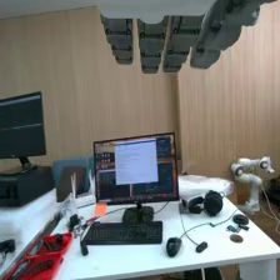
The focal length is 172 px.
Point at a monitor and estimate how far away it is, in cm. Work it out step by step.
Pixel: (136, 169)
Edges: (95, 173), (175, 167)
Span in the image = sqrt((175 - 95)**2 + (173 - 167)**2) = 80 px
True span ~ 52.1 cm
Distance from the camera = focal length * true span / span in the image = 172 * 52.1 / 80 = 112.0 cm
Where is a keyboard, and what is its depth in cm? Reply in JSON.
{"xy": [124, 233], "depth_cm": 95.4}
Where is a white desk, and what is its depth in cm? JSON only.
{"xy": [205, 250], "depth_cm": 78.9}
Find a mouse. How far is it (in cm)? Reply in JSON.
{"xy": [174, 246], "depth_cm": 78.9}
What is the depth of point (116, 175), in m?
1.117
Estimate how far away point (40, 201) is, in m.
1.183
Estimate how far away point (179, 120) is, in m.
2.569
